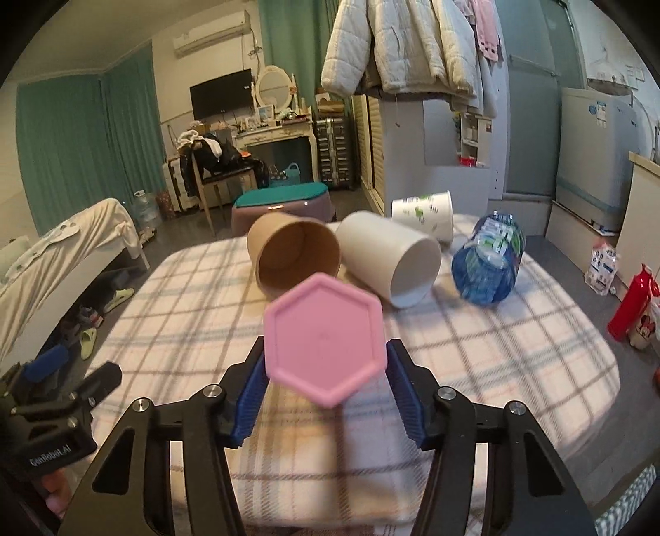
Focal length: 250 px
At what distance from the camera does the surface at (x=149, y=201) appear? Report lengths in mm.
~2148 millimetres.

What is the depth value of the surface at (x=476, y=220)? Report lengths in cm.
~37.9 centimetres.

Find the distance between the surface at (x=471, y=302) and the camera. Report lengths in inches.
~9.0 inches.

